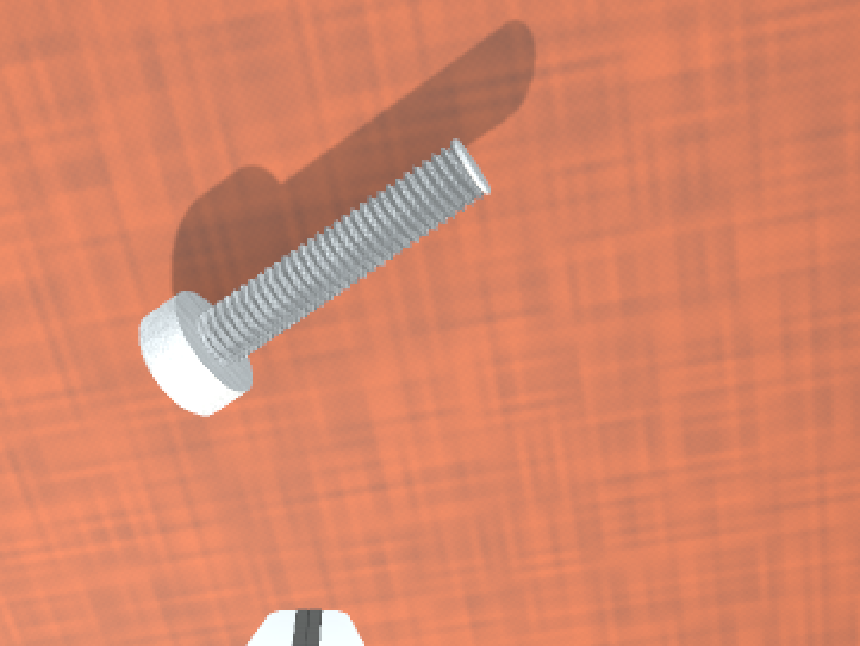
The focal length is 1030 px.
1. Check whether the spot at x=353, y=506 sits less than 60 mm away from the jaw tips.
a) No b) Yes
a) No
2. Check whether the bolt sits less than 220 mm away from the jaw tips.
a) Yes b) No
a) Yes
